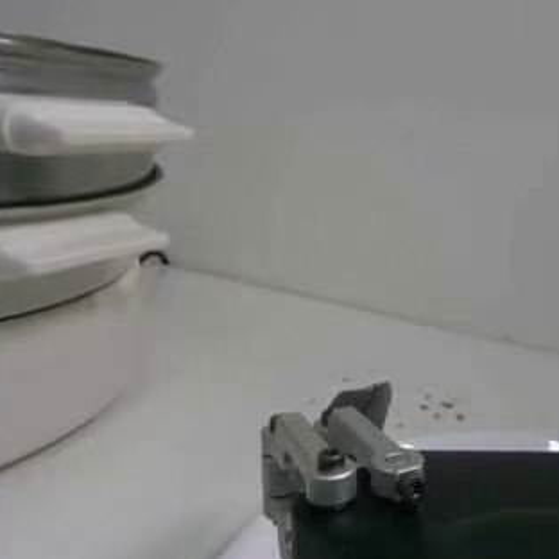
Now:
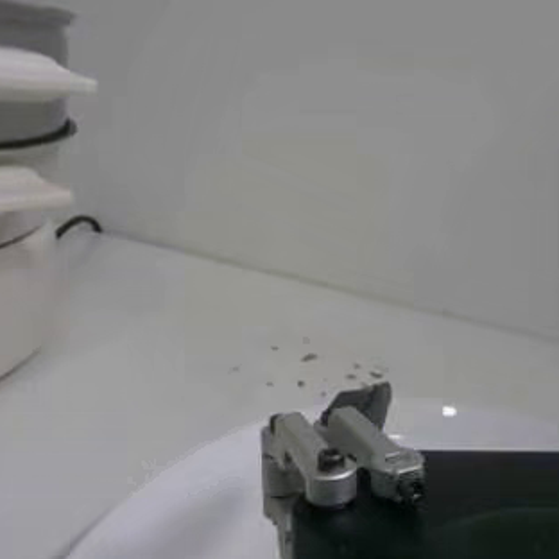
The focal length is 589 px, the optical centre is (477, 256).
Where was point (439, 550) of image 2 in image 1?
on the gripper
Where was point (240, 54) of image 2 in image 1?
[301, 90]
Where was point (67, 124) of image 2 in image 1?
[154, 169]
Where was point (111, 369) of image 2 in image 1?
[194, 405]
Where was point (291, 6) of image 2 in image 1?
[350, 42]
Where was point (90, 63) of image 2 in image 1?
[157, 104]
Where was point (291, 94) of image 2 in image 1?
[350, 127]
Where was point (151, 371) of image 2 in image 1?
[231, 406]
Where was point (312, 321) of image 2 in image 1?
[377, 351]
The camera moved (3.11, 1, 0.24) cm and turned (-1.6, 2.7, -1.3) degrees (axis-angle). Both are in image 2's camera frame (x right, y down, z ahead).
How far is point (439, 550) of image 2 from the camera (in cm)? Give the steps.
In image 1: it moves with the camera, so can't triangulate
Depth by eye ≈ 12.6 cm
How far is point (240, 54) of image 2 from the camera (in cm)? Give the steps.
In image 1: (301, 90)
Lens distortion: small
Without the rotation = (301, 90) rotated by (1.6, -2.7, 1.3) degrees = (273, 65)
Disparity in x = 273 − 240 = 33 px
Pixels from centre = 273 − 477 = -204 px
Depth = (focal length × move right − pixels from centre × move ahead) ÷ disparity = (589 × 3.11 − (-204) × 0.24) ÷ 33 = (1831.79 − (-48.96)) ÷ 33 = 1880.75 ÷ 33 = 57.0 cm
